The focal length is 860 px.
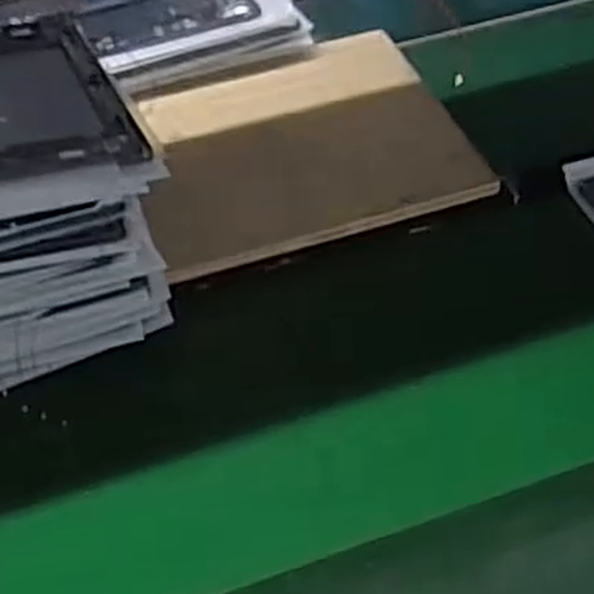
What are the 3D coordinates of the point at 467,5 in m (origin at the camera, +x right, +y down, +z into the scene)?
(0.280, -0.467, 1.418)

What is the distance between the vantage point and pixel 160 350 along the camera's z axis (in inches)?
29.94

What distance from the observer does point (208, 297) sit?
766 mm

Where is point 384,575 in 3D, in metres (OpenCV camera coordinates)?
(0.056, 0.177, 0.534)

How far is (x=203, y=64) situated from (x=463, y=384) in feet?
1.593

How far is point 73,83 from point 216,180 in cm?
16.2

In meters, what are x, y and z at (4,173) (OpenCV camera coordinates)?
(-0.184, -0.077, 0.588)

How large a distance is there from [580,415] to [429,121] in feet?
1.142

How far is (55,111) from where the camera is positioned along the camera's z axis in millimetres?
673

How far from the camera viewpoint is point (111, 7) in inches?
43.76

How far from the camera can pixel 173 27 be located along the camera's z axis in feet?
3.383

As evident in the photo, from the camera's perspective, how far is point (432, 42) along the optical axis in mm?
992

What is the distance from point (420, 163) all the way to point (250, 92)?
225 mm

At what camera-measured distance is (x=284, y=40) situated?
99.3 cm

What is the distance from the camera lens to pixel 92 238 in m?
0.638

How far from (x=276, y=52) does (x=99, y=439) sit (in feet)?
1.566

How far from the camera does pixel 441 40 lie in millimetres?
993
